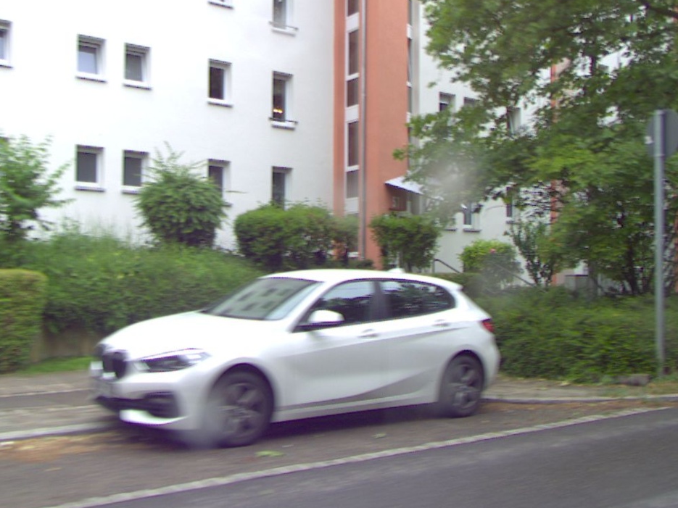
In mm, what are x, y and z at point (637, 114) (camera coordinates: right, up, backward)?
(4242, 1938, -11316)

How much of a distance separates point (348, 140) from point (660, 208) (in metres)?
12.8

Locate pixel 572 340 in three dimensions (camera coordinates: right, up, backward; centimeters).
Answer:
(300, -110, -1012)

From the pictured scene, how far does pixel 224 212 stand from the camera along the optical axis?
15889 millimetres

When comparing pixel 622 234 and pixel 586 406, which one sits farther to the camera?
pixel 622 234

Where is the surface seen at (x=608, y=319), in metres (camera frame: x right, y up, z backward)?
(3.36, -0.81, -9.91)

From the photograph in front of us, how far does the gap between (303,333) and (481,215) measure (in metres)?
19.3

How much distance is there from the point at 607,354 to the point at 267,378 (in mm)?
5250

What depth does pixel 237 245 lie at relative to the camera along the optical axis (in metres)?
16.1

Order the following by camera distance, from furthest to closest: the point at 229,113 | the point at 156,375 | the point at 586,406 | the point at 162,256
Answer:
the point at 229,113 > the point at 162,256 > the point at 586,406 > the point at 156,375

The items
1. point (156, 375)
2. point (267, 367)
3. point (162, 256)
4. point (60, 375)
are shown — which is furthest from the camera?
point (162, 256)

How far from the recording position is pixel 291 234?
1480 centimetres

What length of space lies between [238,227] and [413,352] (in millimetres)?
9641

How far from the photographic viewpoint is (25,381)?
9264 millimetres

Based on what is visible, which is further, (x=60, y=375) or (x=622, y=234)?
(x=622, y=234)

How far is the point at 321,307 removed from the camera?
7.56 meters

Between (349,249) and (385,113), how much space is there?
394 centimetres

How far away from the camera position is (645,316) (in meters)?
9.83

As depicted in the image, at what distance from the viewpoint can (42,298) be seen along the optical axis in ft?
37.4

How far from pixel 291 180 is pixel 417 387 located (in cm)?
1440

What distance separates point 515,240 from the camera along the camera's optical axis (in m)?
21.6

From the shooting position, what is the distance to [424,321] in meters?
7.29

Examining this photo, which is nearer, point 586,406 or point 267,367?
point 267,367
